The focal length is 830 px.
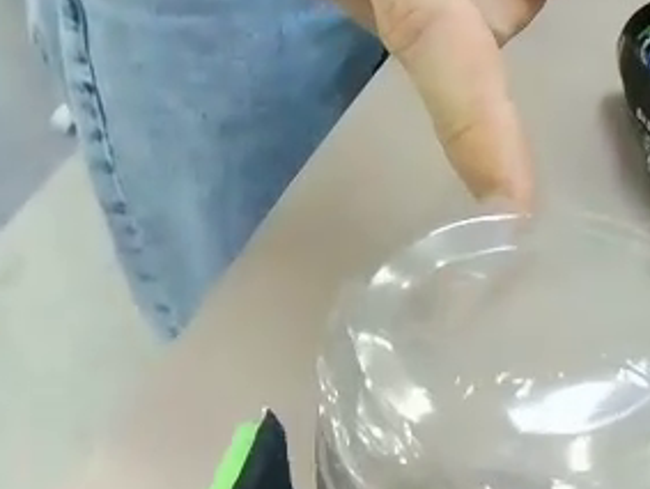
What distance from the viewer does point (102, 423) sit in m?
1.308

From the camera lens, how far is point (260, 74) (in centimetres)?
48.0

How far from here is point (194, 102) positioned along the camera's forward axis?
0.483 metres

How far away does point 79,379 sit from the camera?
1.373 m

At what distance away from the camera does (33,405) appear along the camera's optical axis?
1344mm

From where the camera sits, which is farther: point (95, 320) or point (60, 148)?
point (60, 148)

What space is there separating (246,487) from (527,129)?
0.750ft

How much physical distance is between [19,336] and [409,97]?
1289 millimetres

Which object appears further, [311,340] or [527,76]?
[527,76]

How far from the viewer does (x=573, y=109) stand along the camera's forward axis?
322mm

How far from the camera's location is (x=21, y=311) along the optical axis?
1498 mm

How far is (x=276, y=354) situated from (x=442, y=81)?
0.106 meters

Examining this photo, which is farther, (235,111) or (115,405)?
(115,405)

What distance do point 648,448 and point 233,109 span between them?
1.349 feet

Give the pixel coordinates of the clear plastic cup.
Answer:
[517, 432]

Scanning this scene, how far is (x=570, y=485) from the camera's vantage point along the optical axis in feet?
0.339

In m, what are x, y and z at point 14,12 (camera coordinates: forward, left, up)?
(2.382, 0.969, 0.692)

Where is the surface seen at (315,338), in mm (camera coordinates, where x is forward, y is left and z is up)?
(248, 3, -28)
